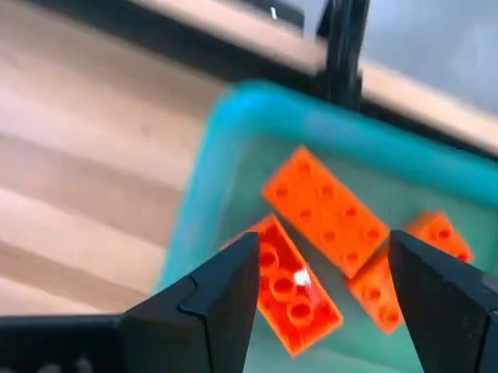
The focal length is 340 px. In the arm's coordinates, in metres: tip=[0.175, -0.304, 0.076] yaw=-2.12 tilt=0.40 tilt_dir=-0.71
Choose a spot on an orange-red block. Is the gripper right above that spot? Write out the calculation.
Orange-red block: at (305, 193)
Spot straight below the gripper: (309, 227)
Offset right in the picture ≈ -0.002 m
Offset up in the picture ≈ 0.017 m
Picture right, in the arm's axes = (cos(yaw), sin(yaw)) = (cos(-2.12), sin(-2.12)) = (-0.522, -0.853)
Picture up, in the arm's axes = (-sin(yaw), cos(yaw)) = (0.853, -0.522)
Move = offset right × picture right + offset up × picture up = -0.002 × (-0.522, -0.853) + 0.017 × (0.853, -0.522) = (0.016, -0.007) m
New position = tip + move = (0.175, -0.304) + (0.016, -0.007) = (0.191, -0.311) m
Length of the move = √(0.016² + (-0.007)²) = 0.017 m
Lined up (within 0.02 m)? 0.017 < 0.02, so yes
